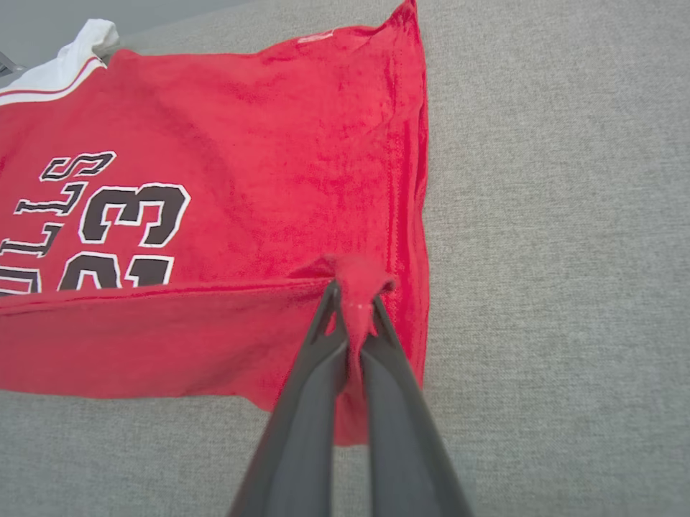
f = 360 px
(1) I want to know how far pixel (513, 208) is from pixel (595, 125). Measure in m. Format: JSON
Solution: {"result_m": 0.068}
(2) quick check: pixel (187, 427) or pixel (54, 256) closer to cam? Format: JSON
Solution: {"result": "pixel (187, 427)"}
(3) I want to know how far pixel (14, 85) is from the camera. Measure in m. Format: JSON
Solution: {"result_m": 0.307}
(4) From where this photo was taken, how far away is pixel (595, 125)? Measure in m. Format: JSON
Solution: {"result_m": 0.186}
